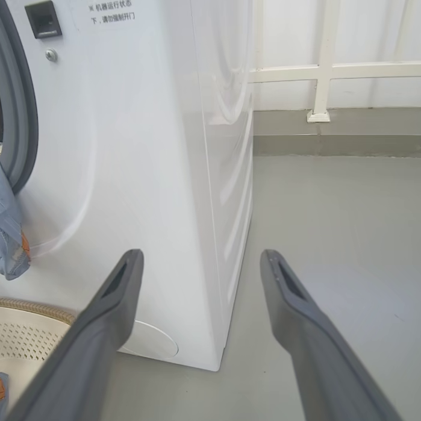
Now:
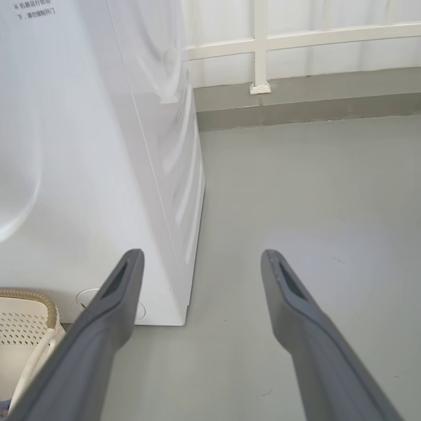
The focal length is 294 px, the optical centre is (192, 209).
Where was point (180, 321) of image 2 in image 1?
[215, 367]
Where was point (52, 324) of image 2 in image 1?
hidden
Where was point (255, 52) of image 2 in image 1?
[317, 80]
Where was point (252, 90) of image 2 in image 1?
[309, 118]
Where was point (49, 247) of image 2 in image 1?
[87, 269]
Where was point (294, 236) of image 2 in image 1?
[350, 284]
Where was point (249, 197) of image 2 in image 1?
[299, 233]
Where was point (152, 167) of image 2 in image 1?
[210, 196]
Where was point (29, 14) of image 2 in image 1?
[104, 18]
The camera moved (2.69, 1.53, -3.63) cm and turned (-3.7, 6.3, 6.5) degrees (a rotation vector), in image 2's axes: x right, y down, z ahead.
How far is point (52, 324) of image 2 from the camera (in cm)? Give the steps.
In image 1: hidden, so can't triangulate
Estimated depth ≈ 35.4 cm
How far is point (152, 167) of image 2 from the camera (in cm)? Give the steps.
In image 1: (210, 196)
Lens distortion: small
With the camera's turn undone = (210, 196) rotated by (3.7, -6.3, -6.5) degrees = (175, 177)
Shift in x = 175 - 152 = 23 px
Pixels from centre = 175 - 192 = -17 px
Depth = (focal length × move right - pixels from centre × move ahead) / shift = (294 × 2.69 - (-17) × (-3.63)) / 23 = (790.86 - 61.71) / 23 = 729.15 / 23 = 31.7 cm
